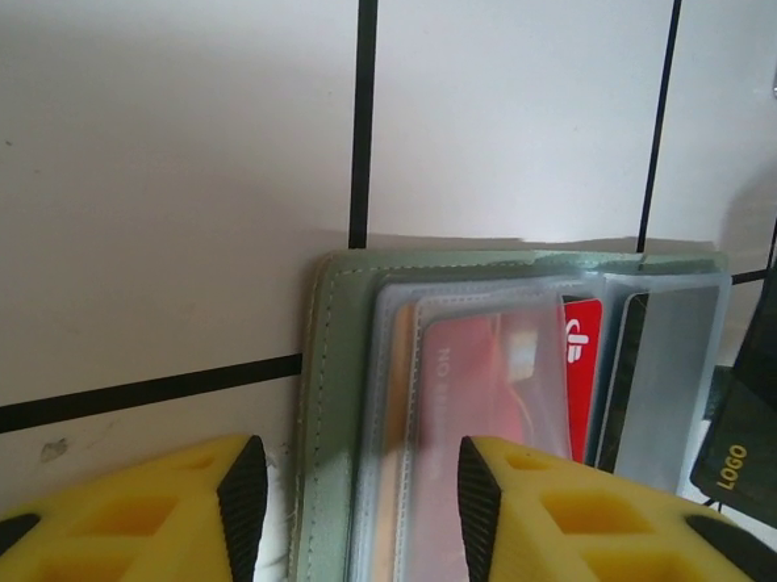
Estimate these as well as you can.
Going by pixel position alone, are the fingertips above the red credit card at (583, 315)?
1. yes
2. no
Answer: 2.
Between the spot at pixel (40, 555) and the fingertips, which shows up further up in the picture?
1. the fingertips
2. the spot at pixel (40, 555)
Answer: 1.
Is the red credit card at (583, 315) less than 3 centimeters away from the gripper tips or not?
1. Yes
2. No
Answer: 2.
